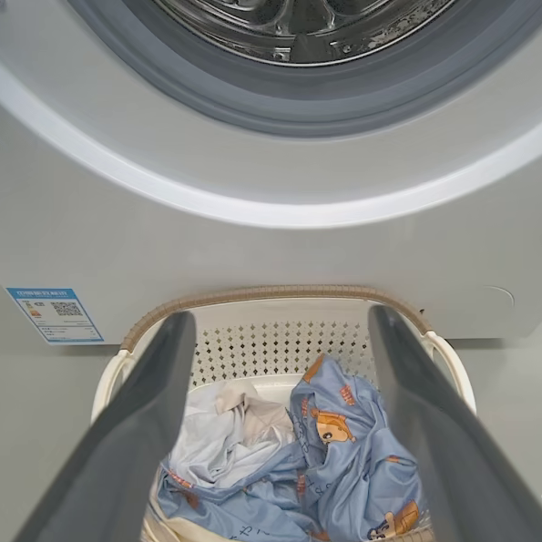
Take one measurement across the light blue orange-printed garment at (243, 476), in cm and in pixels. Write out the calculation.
Physical size ≈ 13.8 cm
Edges: (229, 539), (262, 400)
Apparent size = sqrt((262 - 229)^2 + (539 - 400)^2) = 143 px
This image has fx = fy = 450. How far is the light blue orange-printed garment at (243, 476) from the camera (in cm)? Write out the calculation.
Depth = focal length * physical size / apparent size = 450 * 13.8 / 143 = 43.4 cm
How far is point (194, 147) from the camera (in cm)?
34.4
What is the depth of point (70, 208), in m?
0.36
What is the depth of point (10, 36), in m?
0.28
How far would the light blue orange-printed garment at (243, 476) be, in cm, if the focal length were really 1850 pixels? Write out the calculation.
Depth = focal length * physical size / apparent size = 1850 * 13.8 / 143 = 178.5 cm
